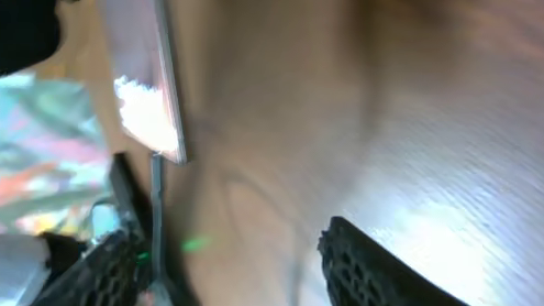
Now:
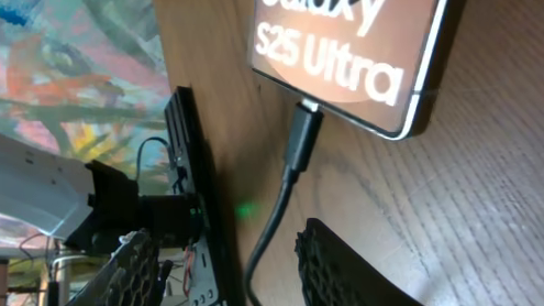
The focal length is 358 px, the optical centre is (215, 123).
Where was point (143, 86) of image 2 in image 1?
[89, 164]
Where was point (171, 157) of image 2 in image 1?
[121, 215]
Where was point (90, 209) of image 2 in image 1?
[49, 270]
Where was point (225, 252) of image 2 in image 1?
[180, 284]
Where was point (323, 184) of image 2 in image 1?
[232, 197]
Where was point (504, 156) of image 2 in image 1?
[319, 139]
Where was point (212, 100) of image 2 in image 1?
[145, 158]
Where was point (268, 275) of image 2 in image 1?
[215, 289]
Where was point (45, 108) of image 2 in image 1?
out of view
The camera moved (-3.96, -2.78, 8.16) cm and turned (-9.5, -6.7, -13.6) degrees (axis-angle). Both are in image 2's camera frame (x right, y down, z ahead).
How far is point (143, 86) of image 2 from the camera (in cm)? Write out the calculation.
In image 1: (89, 164)
Lens distortion: small
Corrected for the turn = (89, 164) rotated by (9.5, 6.7, 13.6) degrees = (135, 80)
Parallax in x = 135 − 143 = -8 px, too small to triangulate
Estimated depth ≈ 105.8 cm
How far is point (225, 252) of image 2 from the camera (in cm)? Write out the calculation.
In image 1: (180, 284)
Lens distortion: small
Corrected for the turn = (180, 284) rotated by (9.5, 6.7, 13.6) degrees = (195, 209)
Parallax in y = 209 − 252 = -43 px
Pixels from centre = 209 − 123 = 86 px
Depth = (focal length × move down − pixels from centre × move ahead) ÷ parallax = (358 × (-2.78) − 86 × 8.16) ÷ (-43) = (-995.24 − 701.76) ÷ (-43) = -1697 ÷ (-43) = 39.5 cm
